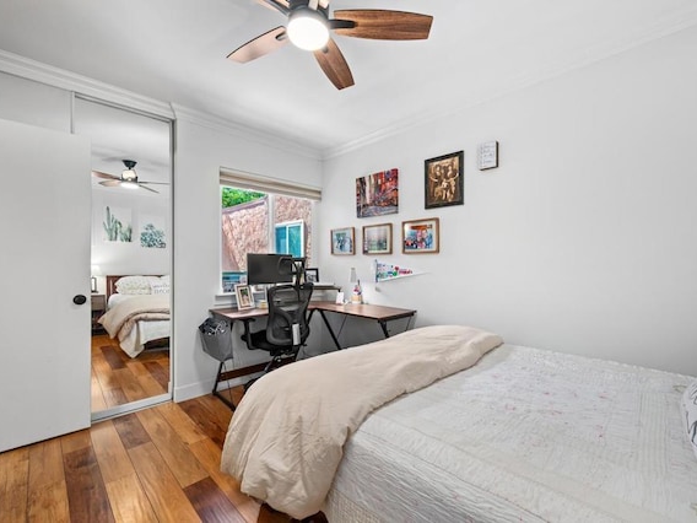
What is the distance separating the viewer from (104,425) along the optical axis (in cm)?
237

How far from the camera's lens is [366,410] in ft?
3.84

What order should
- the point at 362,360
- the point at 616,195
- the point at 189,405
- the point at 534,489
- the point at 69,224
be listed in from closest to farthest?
the point at 534,489 → the point at 362,360 → the point at 616,195 → the point at 69,224 → the point at 189,405

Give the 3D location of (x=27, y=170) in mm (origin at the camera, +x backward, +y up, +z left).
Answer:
(-2135, 606, 2126)

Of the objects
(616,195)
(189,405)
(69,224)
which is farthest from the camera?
(189,405)

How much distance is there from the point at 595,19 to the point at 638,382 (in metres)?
1.97

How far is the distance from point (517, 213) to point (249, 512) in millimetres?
2494

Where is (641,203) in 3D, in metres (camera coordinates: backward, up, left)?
(-1.81, 0.35, -1.75)

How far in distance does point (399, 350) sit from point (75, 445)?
226 cm

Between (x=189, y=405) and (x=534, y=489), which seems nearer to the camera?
(x=534, y=489)

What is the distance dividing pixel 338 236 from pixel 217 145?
5.14 ft

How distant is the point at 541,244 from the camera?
219 cm

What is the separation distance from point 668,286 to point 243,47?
2712mm

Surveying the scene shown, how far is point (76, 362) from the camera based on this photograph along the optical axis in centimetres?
229

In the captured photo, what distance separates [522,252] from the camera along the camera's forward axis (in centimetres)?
229

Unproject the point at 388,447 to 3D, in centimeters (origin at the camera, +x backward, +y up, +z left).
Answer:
(-103, -62, -13)

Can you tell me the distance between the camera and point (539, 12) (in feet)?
5.52

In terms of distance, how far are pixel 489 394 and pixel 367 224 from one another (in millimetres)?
2347

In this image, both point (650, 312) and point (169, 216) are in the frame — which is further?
point (169, 216)

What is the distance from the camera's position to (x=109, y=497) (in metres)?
1.64

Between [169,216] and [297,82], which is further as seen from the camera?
[169,216]

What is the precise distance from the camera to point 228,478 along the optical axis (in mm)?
1779

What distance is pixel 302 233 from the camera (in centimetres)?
402
